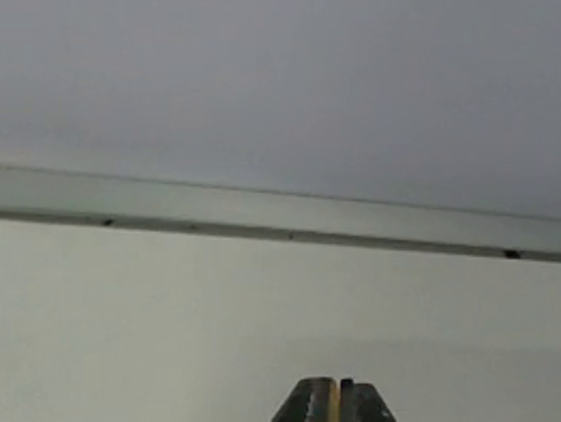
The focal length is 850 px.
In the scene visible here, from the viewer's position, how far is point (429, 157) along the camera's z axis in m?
0.421

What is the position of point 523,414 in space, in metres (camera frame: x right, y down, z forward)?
(0.121, 0.101, 0.408)

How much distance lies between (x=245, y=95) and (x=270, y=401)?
139 millimetres

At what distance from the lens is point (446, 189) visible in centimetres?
44.9

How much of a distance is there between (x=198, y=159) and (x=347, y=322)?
0.109m

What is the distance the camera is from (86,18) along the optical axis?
0.335 meters

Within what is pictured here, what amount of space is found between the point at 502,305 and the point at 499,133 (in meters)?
0.092

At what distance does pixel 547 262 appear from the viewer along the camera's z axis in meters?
0.451

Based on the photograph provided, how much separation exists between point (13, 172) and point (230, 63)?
13.5cm

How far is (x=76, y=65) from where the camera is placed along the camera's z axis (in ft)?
1.181

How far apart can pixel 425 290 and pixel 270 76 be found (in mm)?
140

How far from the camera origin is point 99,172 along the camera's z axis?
433 mm

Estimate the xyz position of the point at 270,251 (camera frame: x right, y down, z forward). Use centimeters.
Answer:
(-0.4, 2.1, 42.2)

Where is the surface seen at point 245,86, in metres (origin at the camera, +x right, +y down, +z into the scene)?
(-0.015, -0.053, 0.372)

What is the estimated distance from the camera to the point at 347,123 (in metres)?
0.395

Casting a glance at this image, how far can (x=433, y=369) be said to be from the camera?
410 millimetres

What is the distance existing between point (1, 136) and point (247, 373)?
16.0 cm

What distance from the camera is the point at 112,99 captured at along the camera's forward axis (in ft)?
1.250
